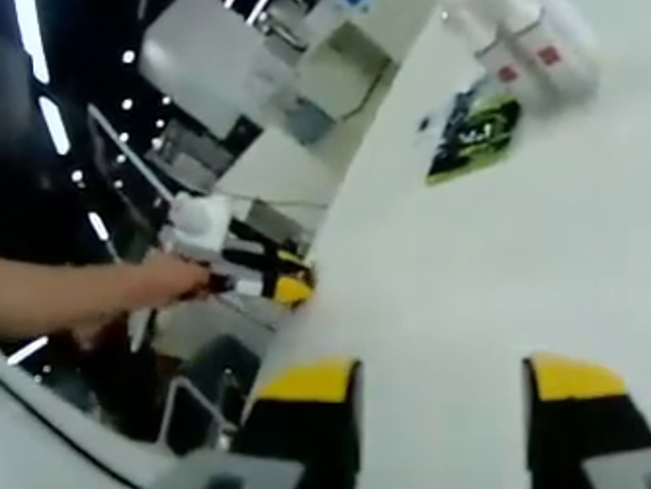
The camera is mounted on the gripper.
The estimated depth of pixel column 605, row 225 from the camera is 7.9 in.
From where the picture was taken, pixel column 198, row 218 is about 18.4 in away.
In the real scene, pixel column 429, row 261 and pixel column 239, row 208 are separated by 71.2 in, point to point.
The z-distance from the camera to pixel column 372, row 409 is 12.2 in.
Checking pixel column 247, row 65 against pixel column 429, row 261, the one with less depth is pixel column 429, row 261.
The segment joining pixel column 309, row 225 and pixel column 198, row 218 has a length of 66.9 in.
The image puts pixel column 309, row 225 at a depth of 85.1 in.
